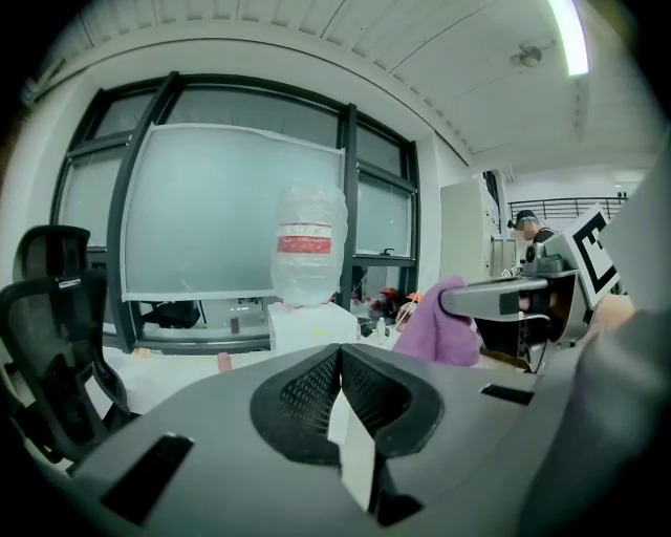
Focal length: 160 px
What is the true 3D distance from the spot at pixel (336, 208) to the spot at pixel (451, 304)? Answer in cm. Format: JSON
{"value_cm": 47.2}
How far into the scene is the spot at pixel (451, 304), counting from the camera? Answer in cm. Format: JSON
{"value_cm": 13.5}
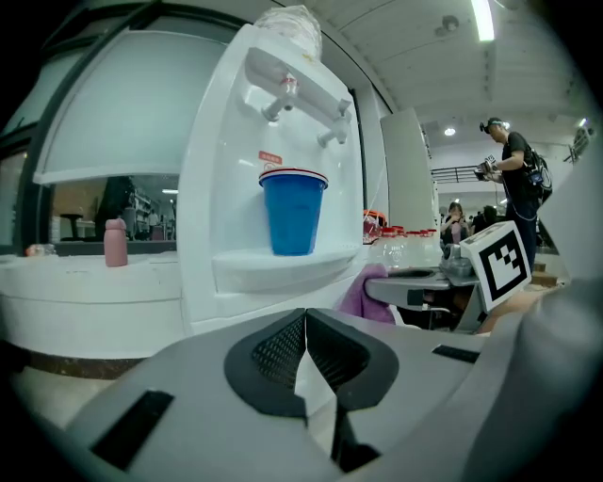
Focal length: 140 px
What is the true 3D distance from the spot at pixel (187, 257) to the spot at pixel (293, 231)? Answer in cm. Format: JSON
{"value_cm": 9.5}
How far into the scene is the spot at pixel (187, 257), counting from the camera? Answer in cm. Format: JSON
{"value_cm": 9.7}
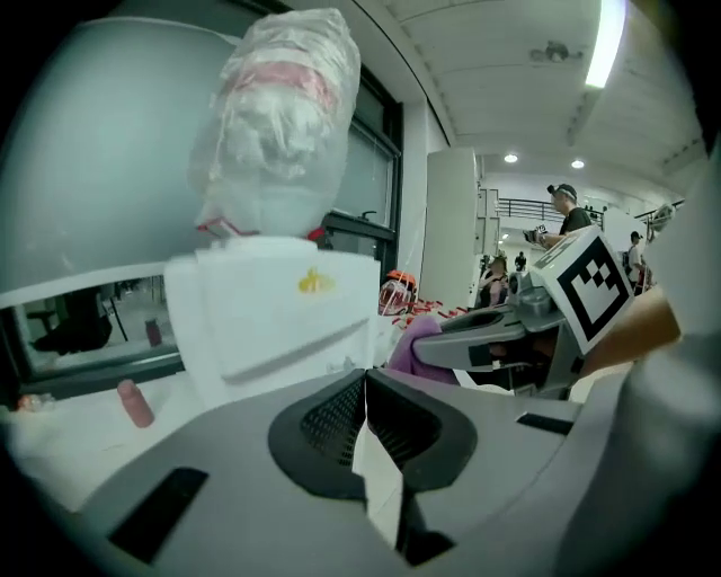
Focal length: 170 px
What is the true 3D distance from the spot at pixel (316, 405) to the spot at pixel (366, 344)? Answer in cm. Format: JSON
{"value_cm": 27.2}
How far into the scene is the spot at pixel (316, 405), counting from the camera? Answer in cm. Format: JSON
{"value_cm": 6.4}
